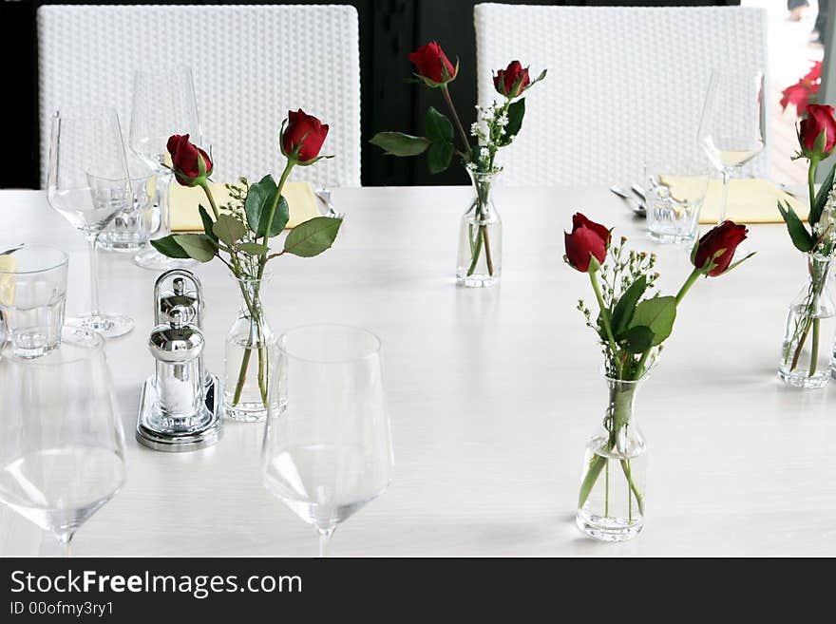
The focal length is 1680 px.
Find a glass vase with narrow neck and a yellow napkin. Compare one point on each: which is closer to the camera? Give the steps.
Glass vase with narrow neck: at (615, 470), depth ≈ 121.3 cm
Yellow napkin: at (220, 196), depth ≈ 189.0 cm
Depths: 121.3 < 189.0
Answer: glass vase with narrow neck
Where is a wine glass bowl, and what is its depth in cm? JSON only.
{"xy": [328, 425], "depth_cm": 100.5}
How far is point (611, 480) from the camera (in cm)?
121.6
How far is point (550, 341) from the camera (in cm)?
153.8
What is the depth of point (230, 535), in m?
1.20
